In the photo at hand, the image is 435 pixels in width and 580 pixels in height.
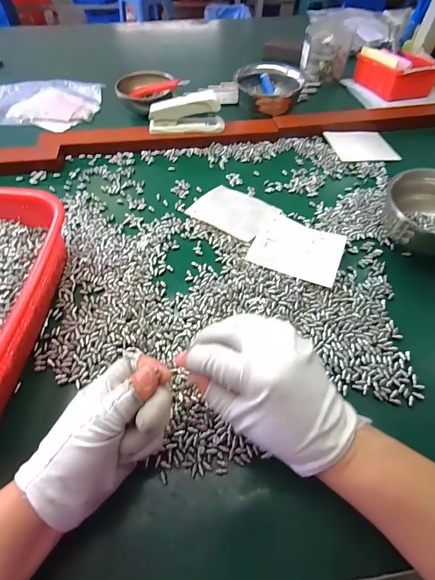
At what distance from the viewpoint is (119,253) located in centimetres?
40.9

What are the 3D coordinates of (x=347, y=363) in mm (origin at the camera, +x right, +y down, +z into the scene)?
(135, 75, 325)

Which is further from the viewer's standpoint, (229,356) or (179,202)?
(179,202)

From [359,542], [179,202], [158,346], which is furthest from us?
[179,202]

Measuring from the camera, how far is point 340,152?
21.09 inches

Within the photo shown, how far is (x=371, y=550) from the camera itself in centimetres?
24.3

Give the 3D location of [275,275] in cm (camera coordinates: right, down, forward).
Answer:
(7.0, -1.8, 38.5)

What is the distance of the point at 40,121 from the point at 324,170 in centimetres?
53.2

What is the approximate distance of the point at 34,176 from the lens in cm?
50.4

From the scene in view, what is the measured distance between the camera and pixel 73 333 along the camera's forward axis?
1.126ft

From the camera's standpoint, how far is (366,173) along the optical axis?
20.08 inches

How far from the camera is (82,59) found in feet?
4.972

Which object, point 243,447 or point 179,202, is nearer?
point 243,447

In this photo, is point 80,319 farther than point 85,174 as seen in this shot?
No

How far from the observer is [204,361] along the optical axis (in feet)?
0.739

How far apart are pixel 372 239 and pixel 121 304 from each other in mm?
337

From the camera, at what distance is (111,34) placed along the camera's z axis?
1.506 meters

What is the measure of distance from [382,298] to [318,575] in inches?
10.70

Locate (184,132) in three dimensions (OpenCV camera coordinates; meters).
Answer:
(-0.056, -0.270, 0.538)

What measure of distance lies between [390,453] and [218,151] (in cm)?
49.1

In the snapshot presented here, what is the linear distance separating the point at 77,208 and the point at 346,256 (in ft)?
1.262

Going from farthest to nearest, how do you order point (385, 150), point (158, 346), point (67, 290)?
point (385, 150) → point (67, 290) → point (158, 346)

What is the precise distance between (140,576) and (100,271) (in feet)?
0.978
